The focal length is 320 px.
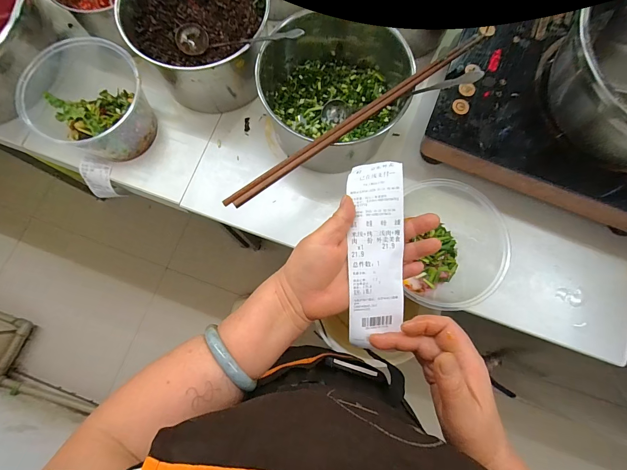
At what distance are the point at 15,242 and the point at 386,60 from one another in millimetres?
1656

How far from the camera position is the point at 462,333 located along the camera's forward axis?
11.22 inches

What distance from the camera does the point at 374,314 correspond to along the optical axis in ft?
1.036

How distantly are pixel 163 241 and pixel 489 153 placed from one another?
3.995 ft

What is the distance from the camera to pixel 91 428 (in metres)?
0.249

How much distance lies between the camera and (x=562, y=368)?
784 millimetres

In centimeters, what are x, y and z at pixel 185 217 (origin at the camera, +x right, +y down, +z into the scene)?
(-51.8, -7.3, 128.8)

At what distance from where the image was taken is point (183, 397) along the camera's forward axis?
0.857 feet

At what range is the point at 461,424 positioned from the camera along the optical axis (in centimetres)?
24.4

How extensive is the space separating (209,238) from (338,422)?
114.1cm

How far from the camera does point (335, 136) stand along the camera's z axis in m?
0.414

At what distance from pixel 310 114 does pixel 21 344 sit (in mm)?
1372

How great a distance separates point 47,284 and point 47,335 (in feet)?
0.694

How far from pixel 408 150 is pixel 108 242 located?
4.308 ft

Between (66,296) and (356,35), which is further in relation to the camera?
(66,296)

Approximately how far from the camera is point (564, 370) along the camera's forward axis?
2.541 ft

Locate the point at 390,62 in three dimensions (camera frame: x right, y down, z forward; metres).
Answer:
(0.129, -0.286, 0.528)

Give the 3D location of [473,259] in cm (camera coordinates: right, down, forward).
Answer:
(25.7, 4.0, 51.1)

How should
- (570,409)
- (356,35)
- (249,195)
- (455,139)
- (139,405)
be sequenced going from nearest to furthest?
(139,405), (249,195), (455,139), (356,35), (570,409)

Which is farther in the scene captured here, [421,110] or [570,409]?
[570,409]

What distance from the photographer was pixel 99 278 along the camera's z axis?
1360 mm

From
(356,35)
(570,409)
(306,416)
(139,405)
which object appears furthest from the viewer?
(570,409)

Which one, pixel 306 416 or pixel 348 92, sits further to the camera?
pixel 348 92
